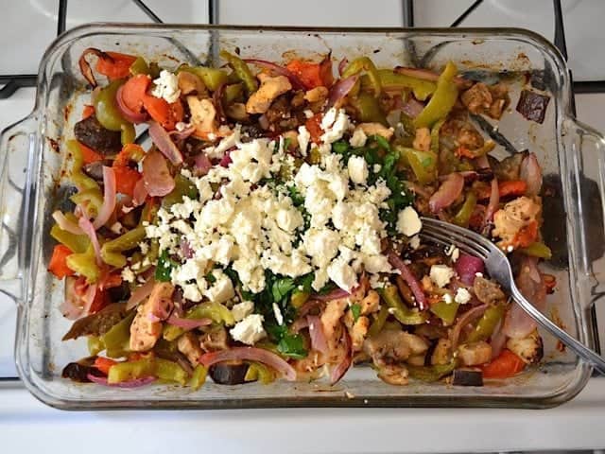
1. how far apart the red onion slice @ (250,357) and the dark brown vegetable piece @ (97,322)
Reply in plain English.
10.2 centimeters or so.
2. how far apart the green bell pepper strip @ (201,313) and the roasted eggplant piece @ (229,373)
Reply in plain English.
4.2 centimeters or so.
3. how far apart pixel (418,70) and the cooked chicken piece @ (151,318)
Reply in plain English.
24.6 centimeters or so.
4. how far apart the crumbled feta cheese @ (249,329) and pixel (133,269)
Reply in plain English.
8.9 centimeters or so.
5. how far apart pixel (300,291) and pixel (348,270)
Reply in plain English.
3.5 centimeters or so.
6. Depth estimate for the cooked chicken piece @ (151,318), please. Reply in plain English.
Roughly 71.4 centimeters.
